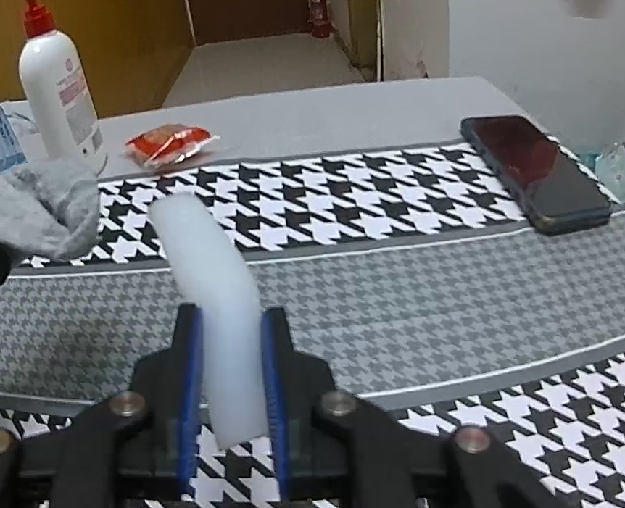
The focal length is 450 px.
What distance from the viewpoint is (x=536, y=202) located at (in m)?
0.30

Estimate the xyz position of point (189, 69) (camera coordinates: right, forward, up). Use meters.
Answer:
(-0.883, 2.997, 1.361)

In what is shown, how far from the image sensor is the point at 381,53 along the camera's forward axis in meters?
1.99

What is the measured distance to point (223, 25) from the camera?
11.244 feet

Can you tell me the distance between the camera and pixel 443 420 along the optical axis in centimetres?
19.7

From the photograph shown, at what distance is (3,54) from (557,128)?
197.9 cm

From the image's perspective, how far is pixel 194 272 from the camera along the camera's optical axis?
0.13 metres

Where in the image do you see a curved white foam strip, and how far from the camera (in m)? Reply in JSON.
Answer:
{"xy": [216, 291], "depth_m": 0.116}

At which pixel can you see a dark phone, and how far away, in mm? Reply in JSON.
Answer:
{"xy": [535, 172], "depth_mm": 327}

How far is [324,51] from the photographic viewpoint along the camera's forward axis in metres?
3.07

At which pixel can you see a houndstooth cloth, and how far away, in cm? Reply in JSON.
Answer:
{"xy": [375, 277], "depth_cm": 27.2}

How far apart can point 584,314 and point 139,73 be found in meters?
2.35

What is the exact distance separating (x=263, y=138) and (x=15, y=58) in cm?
131.2

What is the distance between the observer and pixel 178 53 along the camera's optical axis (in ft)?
9.64

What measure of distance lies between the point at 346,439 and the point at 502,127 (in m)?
0.39

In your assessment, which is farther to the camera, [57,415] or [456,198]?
[456,198]

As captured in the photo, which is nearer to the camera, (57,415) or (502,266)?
(57,415)

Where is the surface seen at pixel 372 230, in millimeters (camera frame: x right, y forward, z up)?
(42, 306, 15)

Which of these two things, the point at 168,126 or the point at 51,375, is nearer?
the point at 51,375

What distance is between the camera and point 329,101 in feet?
1.56
